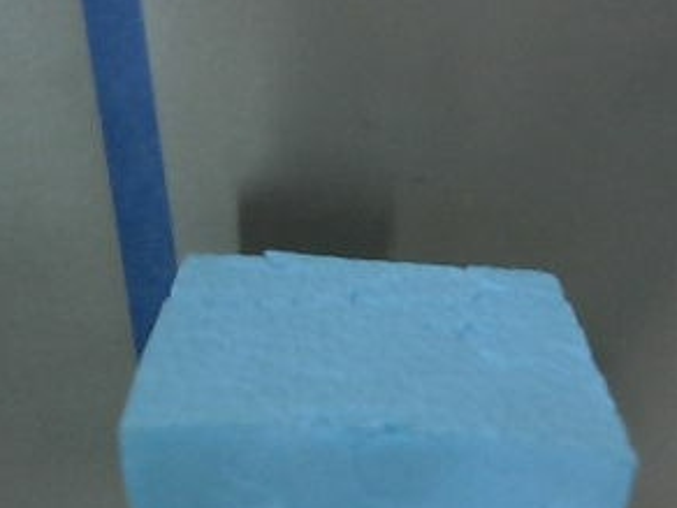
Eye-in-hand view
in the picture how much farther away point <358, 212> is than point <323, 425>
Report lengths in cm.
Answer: 6.3 cm
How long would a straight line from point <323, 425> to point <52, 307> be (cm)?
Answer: 8.7 cm
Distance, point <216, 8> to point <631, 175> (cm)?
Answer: 7.9 cm
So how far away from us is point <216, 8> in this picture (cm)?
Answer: 17.9 cm
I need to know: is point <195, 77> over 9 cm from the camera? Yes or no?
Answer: yes
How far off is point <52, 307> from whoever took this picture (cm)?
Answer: 20.2 cm
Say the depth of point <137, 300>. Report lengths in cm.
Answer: 20.1 cm
